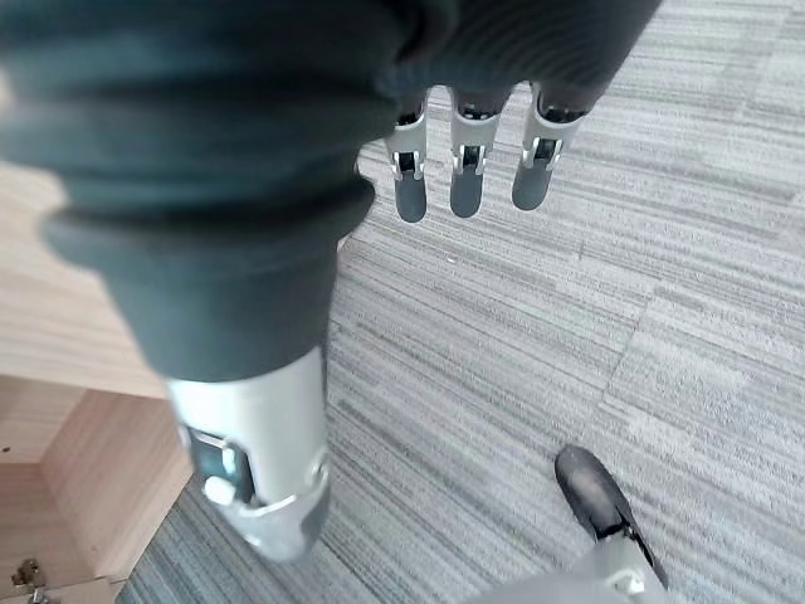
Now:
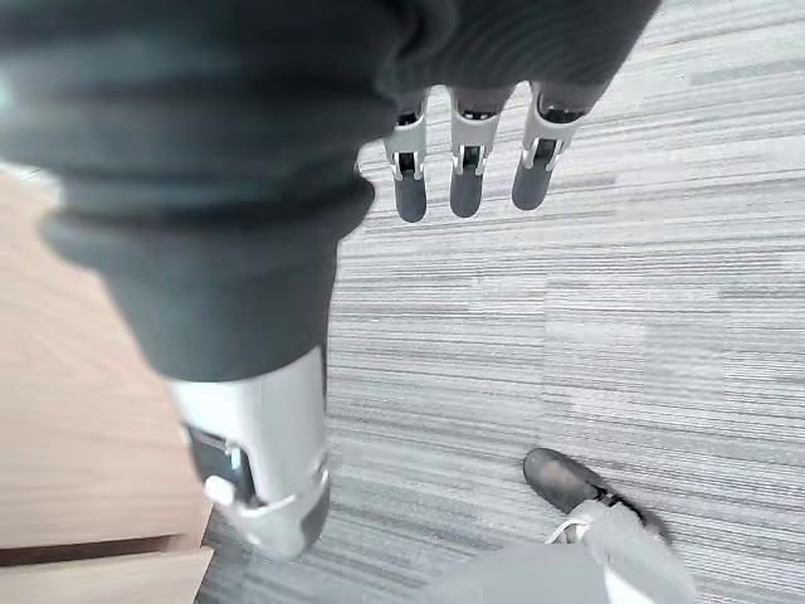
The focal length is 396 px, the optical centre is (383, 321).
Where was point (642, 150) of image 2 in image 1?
out of view
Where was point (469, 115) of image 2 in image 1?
on the gripper
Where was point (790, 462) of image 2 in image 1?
out of view
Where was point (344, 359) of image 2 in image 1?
[402, 284]
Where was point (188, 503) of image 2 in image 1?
hidden
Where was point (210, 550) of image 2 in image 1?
hidden
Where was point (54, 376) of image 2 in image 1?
hidden
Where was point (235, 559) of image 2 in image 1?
hidden
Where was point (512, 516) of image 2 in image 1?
[521, 501]
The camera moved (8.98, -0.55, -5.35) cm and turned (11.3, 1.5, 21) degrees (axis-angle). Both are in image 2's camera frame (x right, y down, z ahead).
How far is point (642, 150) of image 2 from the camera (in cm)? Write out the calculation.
In image 1: out of view, so can't triangulate
Estimated depth ≈ 62.7 cm
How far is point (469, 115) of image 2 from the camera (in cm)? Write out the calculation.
In image 1: it moves with the camera, so can't triangulate
Estimated depth ≈ 13.5 cm
